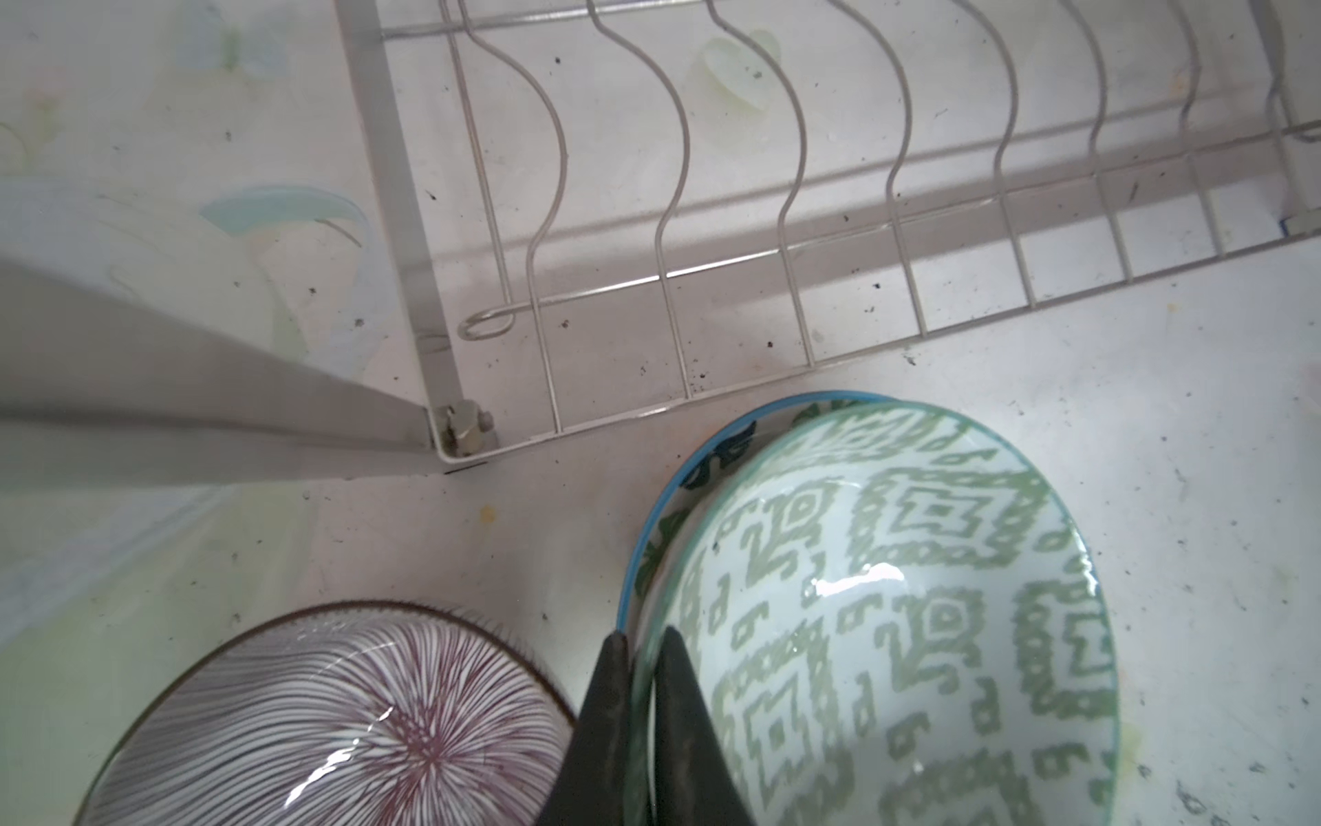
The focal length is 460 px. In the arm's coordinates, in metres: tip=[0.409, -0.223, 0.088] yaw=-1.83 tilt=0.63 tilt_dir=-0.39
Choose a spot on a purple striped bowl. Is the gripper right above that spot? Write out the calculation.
Purple striped bowl: pixel (336, 721)
Going straight down, the gripper lands at: (621, 587)
Gap right in the image ~ -0.085 m
Gap up in the image ~ -0.031 m
Image right, in the arm's axes = (cos(yaw), sin(yaw)) = (cos(-1.83), sin(-1.83)) = (-0.256, -0.967)
Image up, in the arm's axes = (-sin(yaw), cos(yaw)) = (0.967, -0.256)
Move = gap right * image right + gap up * image up = -0.085 * (-0.256, -0.967) + (-0.031) * (0.967, -0.256) = (-0.008, 0.090) m
Goal = tip + move = (0.409, -0.223) + (-0.008, 0.090) = (0.401, -0.133) m
Distance to move = sqrt((-0.008)**2 + 0.090**2) = 0.090 m
Lined up (within 0.02 m)? 0.090 >= 0.02, so no
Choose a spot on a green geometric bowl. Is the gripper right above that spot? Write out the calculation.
Green geometric bowl: pixel (892, 609)
Going straight down, the gripper lands at: (621, 587)
Gap right in the image ~ 0.074 m
Gap up in the image ~ 0.000 m
Image right, in the arm's axes = (cos(yaw), sin(yaw)) = (cos(-1.83), sin(-1.83)) = (-0.256, -0.967)
Image up, in the arm's axes = (-sin(yaw), cos(yaw)) = (0.967, -0.256)
Move = gap right * image right + gap up * image up = 0.074 * (-0.256, -0.967) + 0.000 * (0.967, -0.256) = (-0.019, -0.072) m
Goal = tip + move = (0.409, -0.223) + (-0.019, -0.072) = (0.390, -0.295) m
Distance to move = sqrt((-0.019)**2 + (-0.072)**2) = 0.074 m
Lined up (within 0.02 m)? 0.074 >= 0.02, so no
